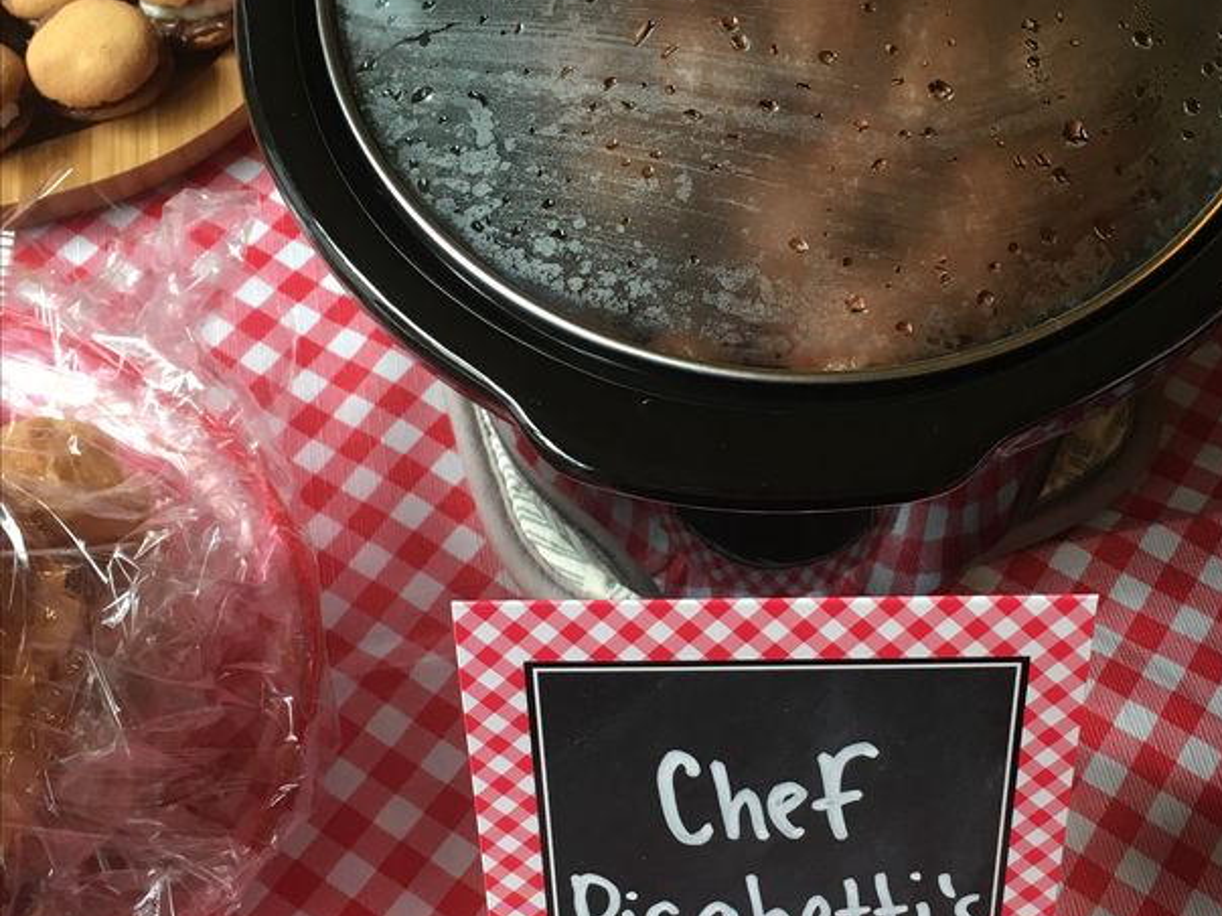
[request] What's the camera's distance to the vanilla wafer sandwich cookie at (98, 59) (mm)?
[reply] 812 millimeters
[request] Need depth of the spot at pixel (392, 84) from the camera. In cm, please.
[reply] 60 centimeters
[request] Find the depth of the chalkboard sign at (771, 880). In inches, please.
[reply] 24 inches
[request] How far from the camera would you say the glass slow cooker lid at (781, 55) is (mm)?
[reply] 582 millimeters
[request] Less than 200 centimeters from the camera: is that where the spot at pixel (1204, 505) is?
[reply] yes
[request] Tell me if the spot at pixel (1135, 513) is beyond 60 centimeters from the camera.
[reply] yes
